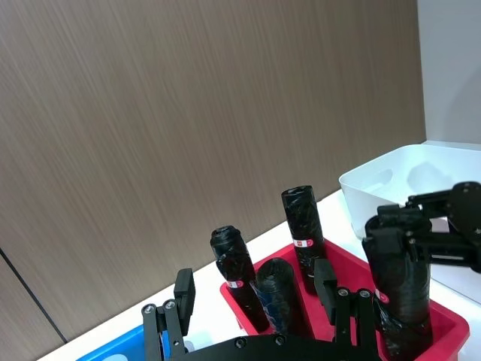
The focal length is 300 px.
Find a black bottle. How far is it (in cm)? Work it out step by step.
Pixel: (297, 199)
Opposite edges: (294, 243), (322, 236)
Size in the image = sqrt((322 - 294)**2 + (243 - 236)**2) = 29 px
True size ~ 4.2 cm
Depth = focal length * true size / size in the image = 300 * 4.2 / 29 = 43.4 cm
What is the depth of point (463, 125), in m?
0.768
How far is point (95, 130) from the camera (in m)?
0.479
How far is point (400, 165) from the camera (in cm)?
57.9
